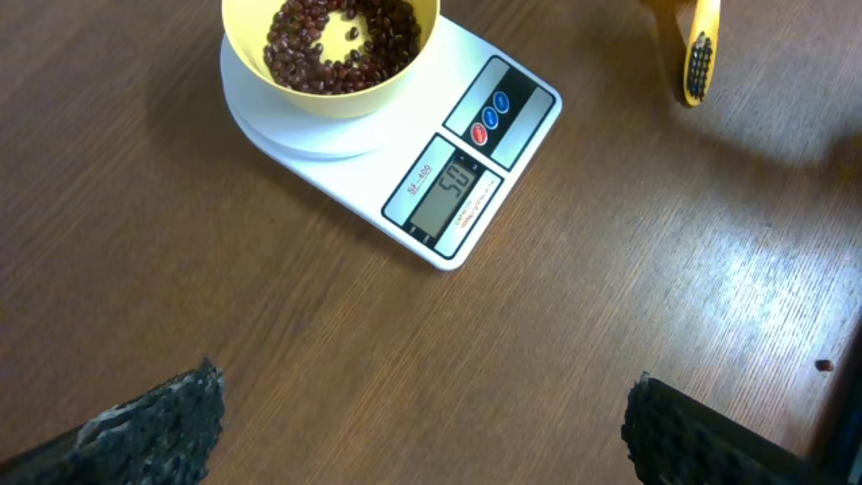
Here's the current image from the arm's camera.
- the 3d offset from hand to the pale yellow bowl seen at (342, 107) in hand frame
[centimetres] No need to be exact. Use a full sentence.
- Using the gripper's own axes, the move from the fingertips to the pale yellow bowl seen at (342, 107) is 5 centimetres to the left, 3 centimetres up and 18 centimetres forward.
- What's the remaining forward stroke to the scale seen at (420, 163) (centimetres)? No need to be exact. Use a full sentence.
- The along-axis distance from the fingertips to the scale seen at (420, 163) works out to 21 centimetres.
